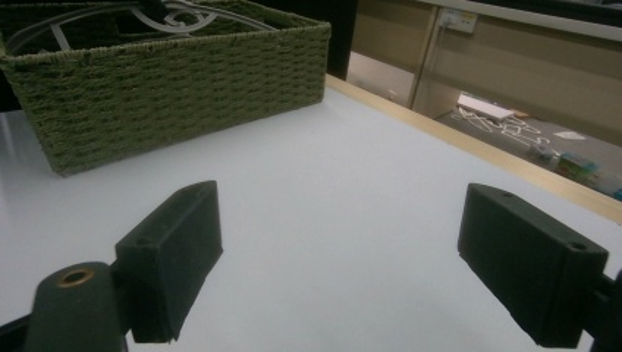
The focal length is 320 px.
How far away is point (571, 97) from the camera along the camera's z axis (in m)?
1.33

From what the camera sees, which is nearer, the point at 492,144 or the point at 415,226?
the point at 415,226

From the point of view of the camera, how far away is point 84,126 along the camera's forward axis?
31.5 cm

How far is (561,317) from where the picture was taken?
0.07 m

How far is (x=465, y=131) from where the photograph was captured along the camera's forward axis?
2.01 meters

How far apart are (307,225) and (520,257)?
229 millimetres

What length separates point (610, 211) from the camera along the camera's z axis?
367 millimetres

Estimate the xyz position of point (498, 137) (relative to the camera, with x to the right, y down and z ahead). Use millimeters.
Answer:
(1178, -252, 1978)

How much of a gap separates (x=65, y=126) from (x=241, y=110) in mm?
199

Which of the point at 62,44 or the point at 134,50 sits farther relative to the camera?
the point at 62,44

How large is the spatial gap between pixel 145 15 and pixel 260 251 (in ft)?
1.36

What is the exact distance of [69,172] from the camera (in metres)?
0.33

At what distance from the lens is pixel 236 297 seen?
0.23m

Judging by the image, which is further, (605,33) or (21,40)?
(605,33)

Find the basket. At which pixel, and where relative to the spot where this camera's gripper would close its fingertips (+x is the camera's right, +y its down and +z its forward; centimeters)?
[182,88], offset (-15.5, -11.0, 25.3)

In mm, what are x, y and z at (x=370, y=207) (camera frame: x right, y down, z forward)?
(62, 31, 326)

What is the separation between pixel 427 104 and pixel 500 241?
207.4 cm

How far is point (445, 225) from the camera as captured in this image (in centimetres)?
31.2
